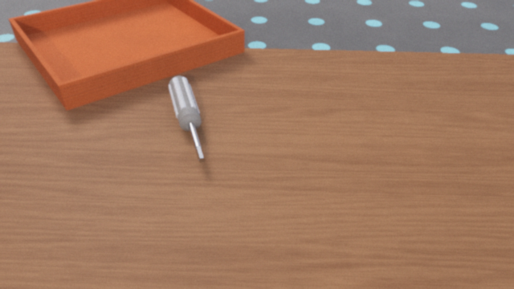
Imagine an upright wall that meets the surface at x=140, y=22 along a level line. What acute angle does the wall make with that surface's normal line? around 0°
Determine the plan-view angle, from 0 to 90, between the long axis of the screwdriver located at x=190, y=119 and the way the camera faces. around 18°
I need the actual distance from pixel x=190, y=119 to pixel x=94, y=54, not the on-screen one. around 0.127 metres
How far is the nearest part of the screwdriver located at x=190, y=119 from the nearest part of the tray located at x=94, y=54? around 0.020 metres
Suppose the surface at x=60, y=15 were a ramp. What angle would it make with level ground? around 90°
